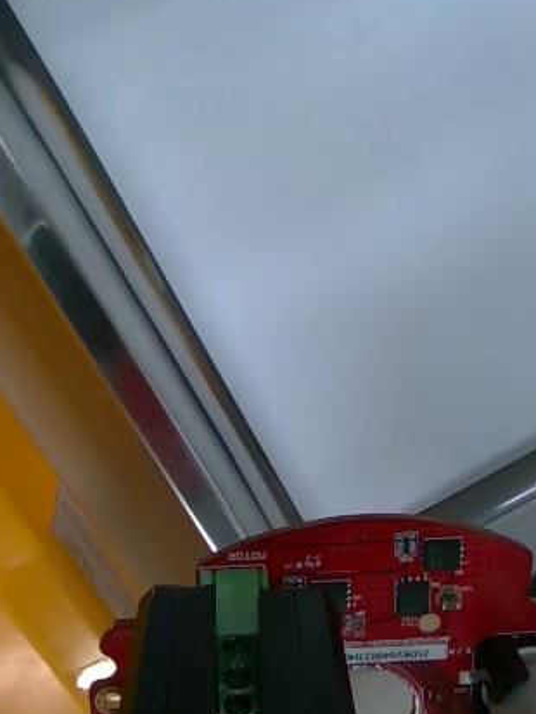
distance camera to point (446, 114) (cm): 19.5
distance between point (306, 61) and point (446, 114) (cm): 4.5
point (165, 554) depth (from camera) (cm): 23.9
true distance point (291, 516) to point (165, 554) (cm): 4.6
depth to point (274, 80) (cm): 18.3
point (291, 516) camera range (cm): 23.4
